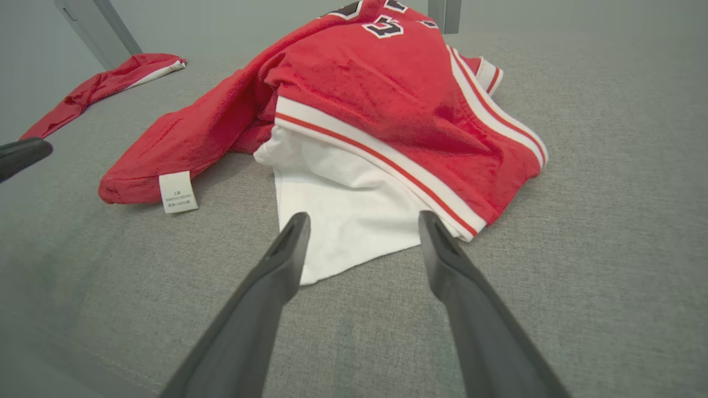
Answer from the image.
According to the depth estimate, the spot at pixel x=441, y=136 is 0.170 m from the camera.
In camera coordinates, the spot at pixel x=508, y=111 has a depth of 0.226 m.
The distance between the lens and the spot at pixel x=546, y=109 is 0.222 m.
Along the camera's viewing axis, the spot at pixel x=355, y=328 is 0.144 m out.
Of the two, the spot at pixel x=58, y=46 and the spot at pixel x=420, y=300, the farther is the spot at pixel x=58, y=46.
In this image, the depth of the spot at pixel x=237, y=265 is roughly 0.190 m.
